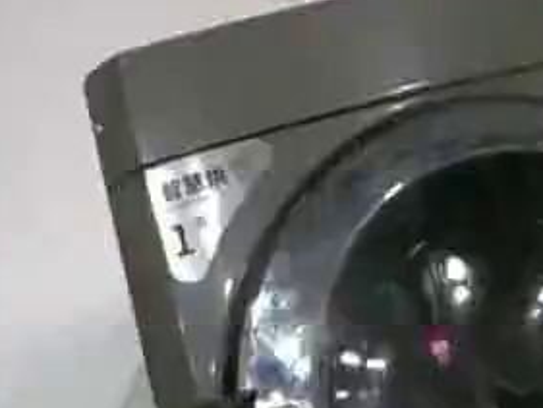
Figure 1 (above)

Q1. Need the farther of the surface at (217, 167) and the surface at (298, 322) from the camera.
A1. Of the two, the surface at (217, 167) and the surface at (298, 322), the farther is the surface at (217, 167).

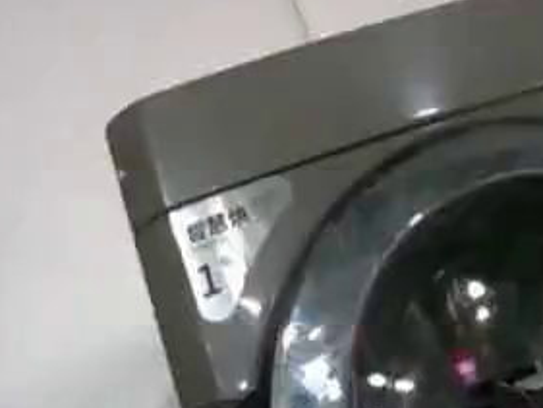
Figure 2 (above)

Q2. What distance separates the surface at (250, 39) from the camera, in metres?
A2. The camera is separated from the surface at (250, 39) by 1.642 m.

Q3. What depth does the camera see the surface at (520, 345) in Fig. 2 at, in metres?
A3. The camera sees the surface at (520, 345) in Fig. 2 at a depth of 0.617 m.

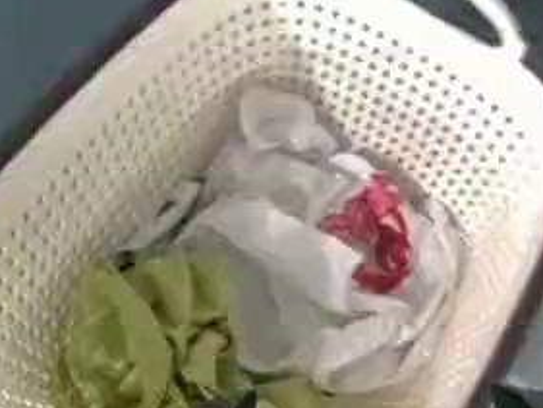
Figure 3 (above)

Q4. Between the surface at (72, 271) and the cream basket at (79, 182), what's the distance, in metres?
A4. The distance separating the surface at (72, 271) and the cream basket at (79, 182) is roughly 0.073 m.

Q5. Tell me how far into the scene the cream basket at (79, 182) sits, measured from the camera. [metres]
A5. The estimated depth of the cream basket at (79, 182) from the camera is 0.456 m.

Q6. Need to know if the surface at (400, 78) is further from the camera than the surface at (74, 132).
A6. Yes.

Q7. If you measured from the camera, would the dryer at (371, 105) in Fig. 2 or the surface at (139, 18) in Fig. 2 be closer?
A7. Comparing the dryer at (371, 105) in Fig. 2 and the surface at (139, 18) in Fig. 2, the smaller distance from the camera belongs to the dryer at (371, 105) in Fig. 2.

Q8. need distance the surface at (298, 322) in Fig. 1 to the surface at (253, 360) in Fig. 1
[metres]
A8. The surface at (253, 360) in Fig. 1 lies at a distance from the surface at (298, 322) in Fig. 1 of about 0.049 m.

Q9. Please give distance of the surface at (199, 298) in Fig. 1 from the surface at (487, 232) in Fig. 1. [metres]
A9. Measured in 3D, the distance from the surface at (199, 298) in Fig. 1 to the surface at (487, 232) in Fig. 1 is 0.294 m.

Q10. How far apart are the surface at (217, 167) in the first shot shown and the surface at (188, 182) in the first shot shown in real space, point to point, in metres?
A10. Between the surface at (217, 167) in the first shot shown and the surface at (188, 182) in the first shot shown, the distance is 0.032 m.

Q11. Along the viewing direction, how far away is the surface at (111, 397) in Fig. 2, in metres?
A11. The estimated depth of the surface at (111, 397) in Fig. 2 from the camera is 1.309 m.

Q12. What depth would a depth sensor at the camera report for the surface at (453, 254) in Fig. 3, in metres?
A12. The z-distance from the camera to the surface at (453, 254) in Fig. 3 is 0.540 m.

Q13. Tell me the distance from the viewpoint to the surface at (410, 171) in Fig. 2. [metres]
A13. Along the camera's viewing axis, the surface at (410, 171) in Fig. 2 is 0.618 m out.

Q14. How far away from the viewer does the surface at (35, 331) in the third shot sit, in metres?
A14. The estimated depth of the surface at (35, 331) in the third shot from the camera is 0.466 m.

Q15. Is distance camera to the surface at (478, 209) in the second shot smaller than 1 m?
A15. Yes.

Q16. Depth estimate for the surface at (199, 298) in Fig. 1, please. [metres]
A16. The surface at (199, 298) in Fig. 1 has a depth from the camera of 0.596 m.

